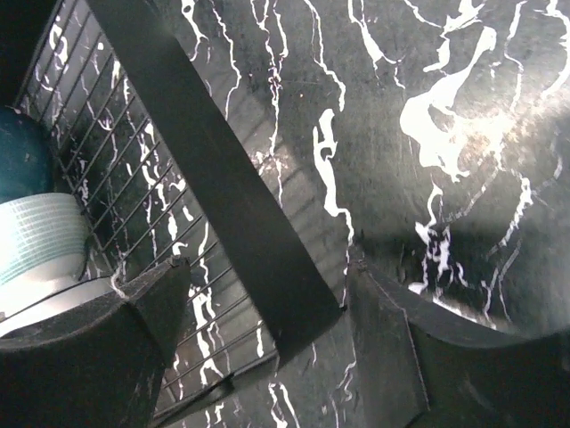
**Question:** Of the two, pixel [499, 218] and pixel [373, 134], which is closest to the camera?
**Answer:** pixel [499, 218]

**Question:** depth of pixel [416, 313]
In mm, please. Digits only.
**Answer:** 87

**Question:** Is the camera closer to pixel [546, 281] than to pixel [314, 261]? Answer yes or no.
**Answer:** yes

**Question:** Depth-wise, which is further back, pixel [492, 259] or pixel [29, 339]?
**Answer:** pixel [492, 259]

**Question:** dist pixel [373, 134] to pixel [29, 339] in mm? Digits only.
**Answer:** 153

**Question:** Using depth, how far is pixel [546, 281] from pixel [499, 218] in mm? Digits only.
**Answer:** 29

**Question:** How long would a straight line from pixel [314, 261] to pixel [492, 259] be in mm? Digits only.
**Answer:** 86

